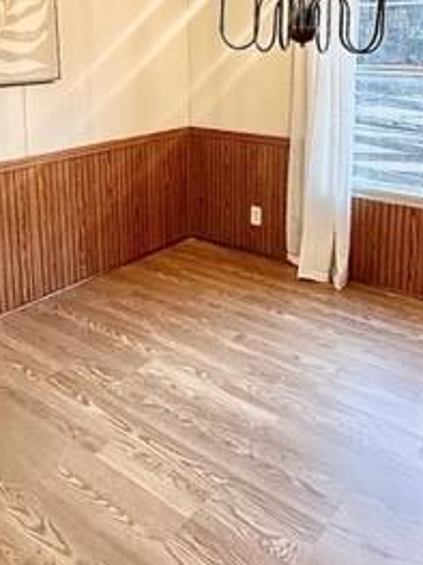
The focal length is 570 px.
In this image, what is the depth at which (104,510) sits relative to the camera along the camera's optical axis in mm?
2021

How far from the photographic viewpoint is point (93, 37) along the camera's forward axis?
10.2 feet

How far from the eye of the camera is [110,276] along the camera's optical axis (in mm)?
3650

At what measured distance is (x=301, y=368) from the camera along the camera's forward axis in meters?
2.69

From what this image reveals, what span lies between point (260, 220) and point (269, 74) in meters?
0.97

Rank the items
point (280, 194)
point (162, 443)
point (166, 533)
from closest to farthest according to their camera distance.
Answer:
point (166, 533)
point (162, 443)
point (280, 194)

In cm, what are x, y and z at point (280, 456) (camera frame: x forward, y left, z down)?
(221, -24, 56)

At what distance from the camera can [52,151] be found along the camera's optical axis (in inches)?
125

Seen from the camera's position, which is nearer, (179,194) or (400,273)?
(400,273)

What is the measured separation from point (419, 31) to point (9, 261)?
2.50 meters

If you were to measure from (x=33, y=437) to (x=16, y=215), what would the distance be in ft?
4.07

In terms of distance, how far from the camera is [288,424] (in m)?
2.37

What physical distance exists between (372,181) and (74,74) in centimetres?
183

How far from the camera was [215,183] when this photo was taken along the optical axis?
3963mm

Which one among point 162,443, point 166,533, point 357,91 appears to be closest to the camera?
point 166,533

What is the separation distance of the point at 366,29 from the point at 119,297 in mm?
2030

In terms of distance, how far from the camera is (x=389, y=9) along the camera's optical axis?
284 centimetres

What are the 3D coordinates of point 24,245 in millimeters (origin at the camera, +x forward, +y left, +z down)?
(3187, 1008, -232)

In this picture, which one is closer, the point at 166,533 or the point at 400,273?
the point at 166,533

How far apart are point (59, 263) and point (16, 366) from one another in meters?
0.79

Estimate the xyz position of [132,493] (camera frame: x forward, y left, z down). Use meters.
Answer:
(2.08, 0.25, 0.62)

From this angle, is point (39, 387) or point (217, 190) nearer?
point (39, 387)

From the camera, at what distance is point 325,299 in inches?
129
